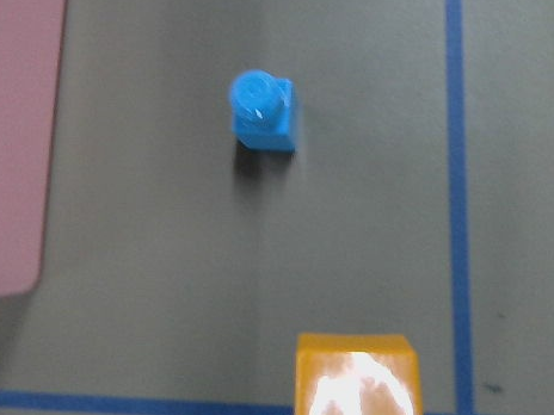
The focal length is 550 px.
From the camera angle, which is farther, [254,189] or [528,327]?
[254,189]

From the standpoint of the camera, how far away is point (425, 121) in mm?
328

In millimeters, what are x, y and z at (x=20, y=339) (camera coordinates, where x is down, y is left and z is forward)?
(81, 157, 353)

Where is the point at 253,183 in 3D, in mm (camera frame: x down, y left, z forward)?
(-15, 14, 342)

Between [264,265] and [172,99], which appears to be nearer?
[264,265]

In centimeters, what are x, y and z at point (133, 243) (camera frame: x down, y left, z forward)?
(2.2, 8.9, 34.9)

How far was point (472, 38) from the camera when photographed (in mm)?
329

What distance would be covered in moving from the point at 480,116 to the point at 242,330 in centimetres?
19.1

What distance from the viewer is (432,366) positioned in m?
0.310

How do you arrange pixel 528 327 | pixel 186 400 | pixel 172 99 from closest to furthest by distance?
1. pixel 528 327
2. pixel 186 400
3. pixel 172 99

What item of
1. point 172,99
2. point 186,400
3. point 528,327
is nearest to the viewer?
point 528,327

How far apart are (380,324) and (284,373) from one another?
6.2 cm

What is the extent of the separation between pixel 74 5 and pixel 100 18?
22 mm

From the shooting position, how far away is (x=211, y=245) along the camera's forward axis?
0.341 meters

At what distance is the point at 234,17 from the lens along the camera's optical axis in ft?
1.178

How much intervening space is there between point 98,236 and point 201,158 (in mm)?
80

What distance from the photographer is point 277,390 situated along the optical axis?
324 millimetres

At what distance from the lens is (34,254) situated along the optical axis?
33.7cm

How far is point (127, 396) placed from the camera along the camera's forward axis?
0.338 m

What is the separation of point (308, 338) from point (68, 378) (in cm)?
24.2

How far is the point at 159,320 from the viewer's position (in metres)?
0.341

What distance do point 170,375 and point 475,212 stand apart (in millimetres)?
203

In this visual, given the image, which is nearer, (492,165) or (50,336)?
(492,165)
